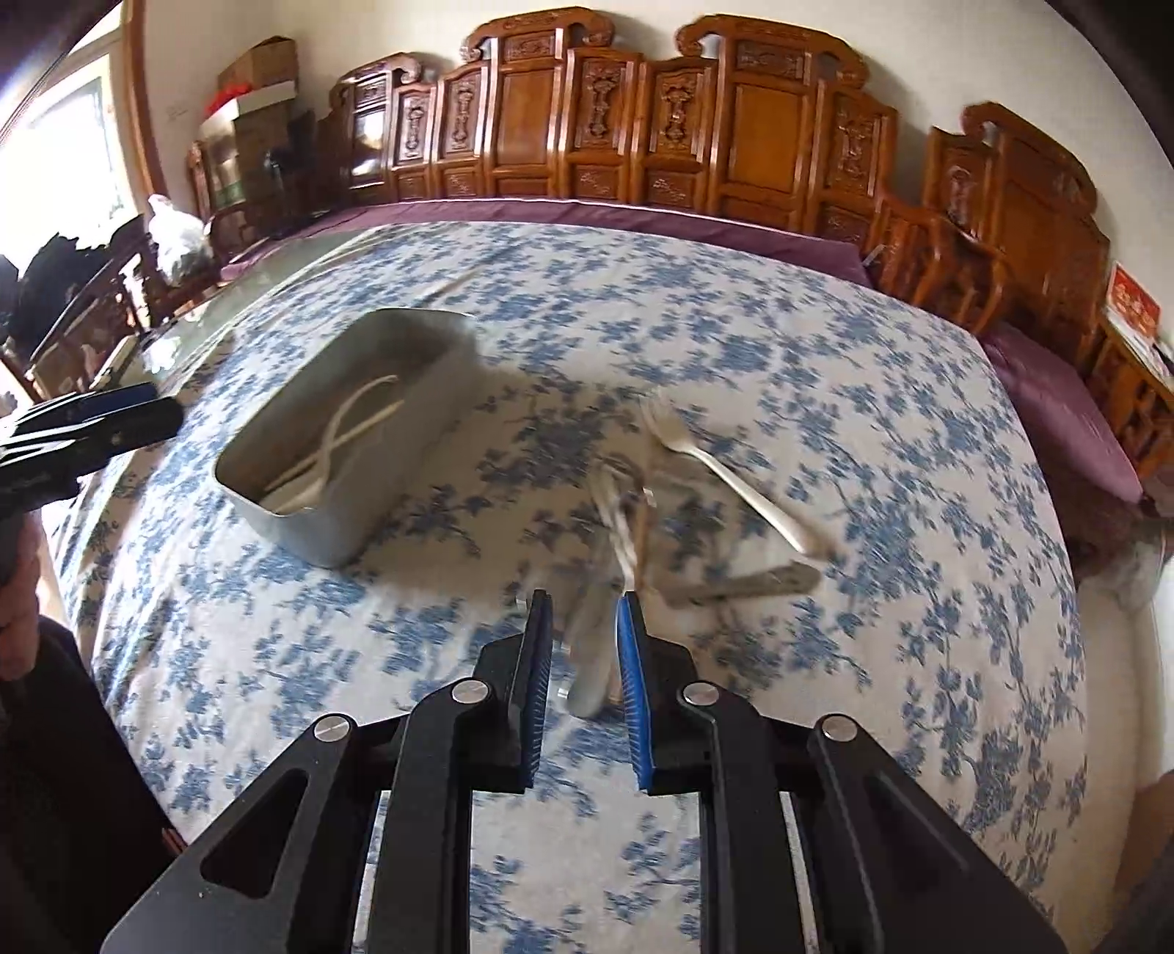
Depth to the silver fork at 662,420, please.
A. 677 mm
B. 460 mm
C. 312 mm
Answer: C
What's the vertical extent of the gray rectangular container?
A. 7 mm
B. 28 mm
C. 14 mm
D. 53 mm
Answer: D
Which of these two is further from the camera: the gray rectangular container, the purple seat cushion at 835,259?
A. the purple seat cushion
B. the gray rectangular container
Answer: A
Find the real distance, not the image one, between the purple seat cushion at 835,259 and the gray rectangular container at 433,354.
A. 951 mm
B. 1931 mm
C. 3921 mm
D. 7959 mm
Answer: A
